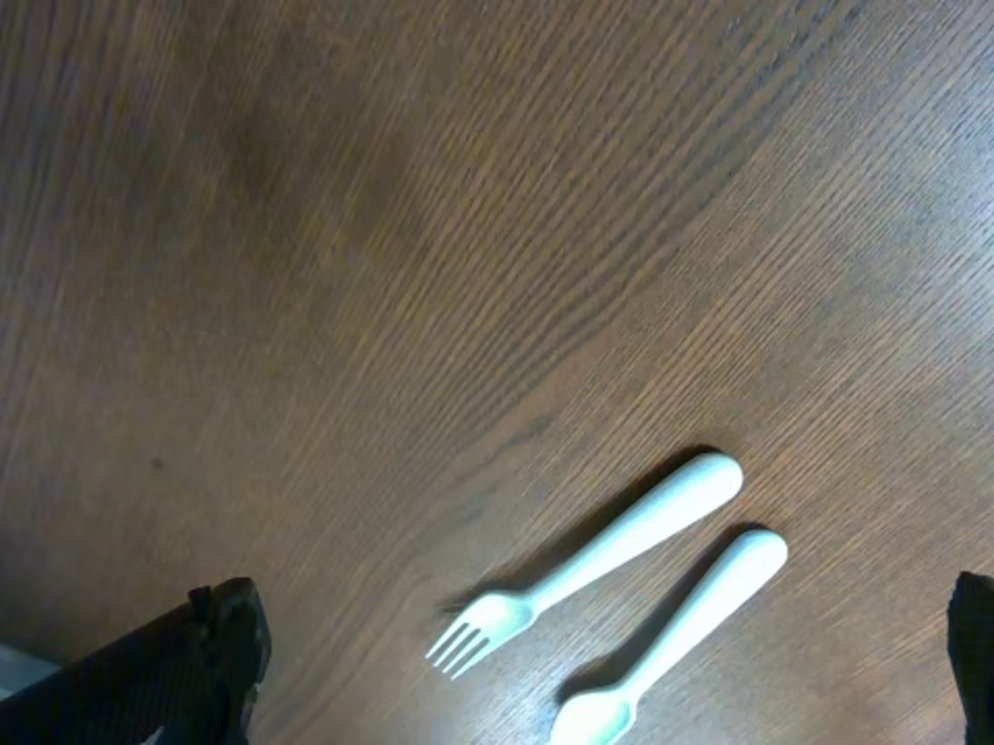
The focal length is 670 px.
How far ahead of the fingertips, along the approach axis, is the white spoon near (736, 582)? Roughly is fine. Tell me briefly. Approximately 0.14 meters.
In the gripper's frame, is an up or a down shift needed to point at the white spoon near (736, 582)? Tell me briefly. The gripper should go down.
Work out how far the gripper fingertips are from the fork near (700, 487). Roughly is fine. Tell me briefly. Close to 0.16 meters.
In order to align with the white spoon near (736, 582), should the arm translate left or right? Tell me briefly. From what I can see, right.
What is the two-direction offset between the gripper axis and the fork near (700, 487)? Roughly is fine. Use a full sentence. It's 0.04 meters right and 0.07 meters down in the gripper's frame.
